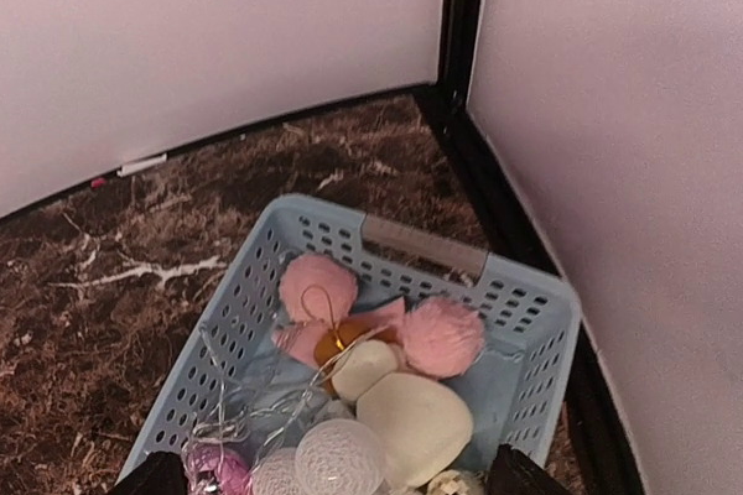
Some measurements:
If the robot kept only the left half of the image, would the part of the basket at (513, 386) still be visible? No
Would a gripper nudging the basket at (513, 386) straight to the image's closest side edge push it right or left? Right
